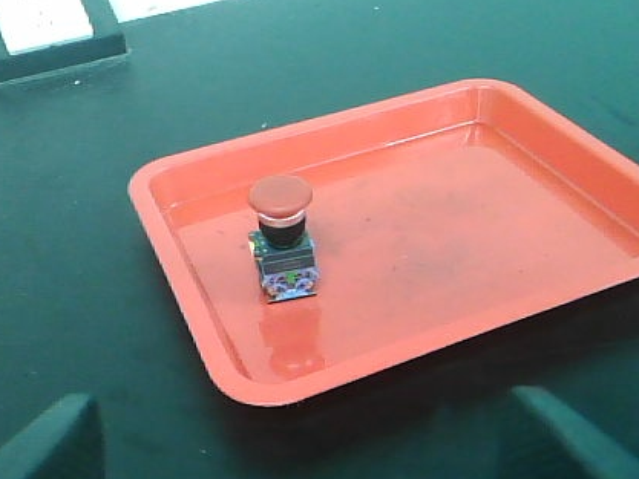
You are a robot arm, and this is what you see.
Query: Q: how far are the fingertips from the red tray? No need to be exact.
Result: about 45 centimeters
